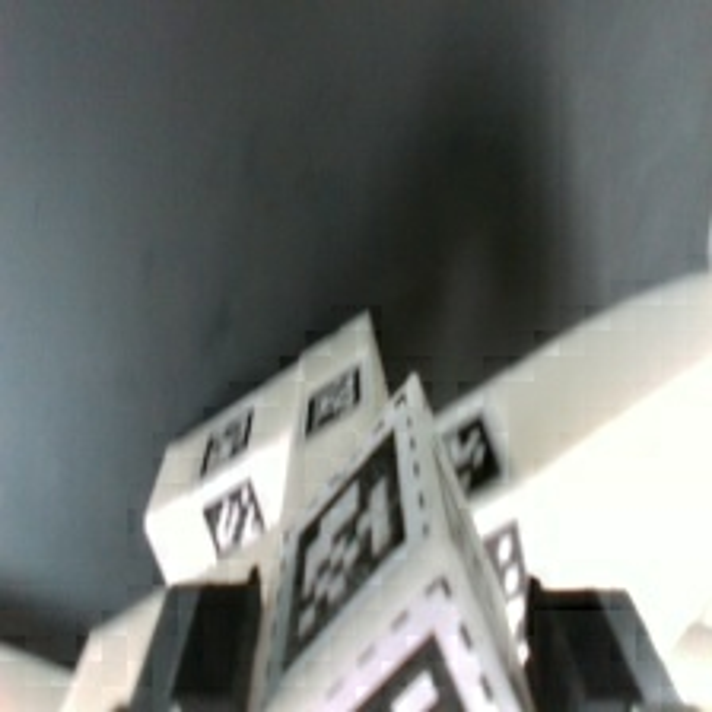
| point [465, 74] ↔ point [166, 182] distance (centimetres) | 11.5 |
| point [33, 392] camera distance (centimetres) | 20.6 |
| sensor-to-point [373, 357] distance (centimetres) | 18.6 |
| spatial distance point [122, 135] to point [271, 328] (centimetres) | 6.8 |
| line length point [33, 392] to point [373, 357] (centimetres) | 14.1 |
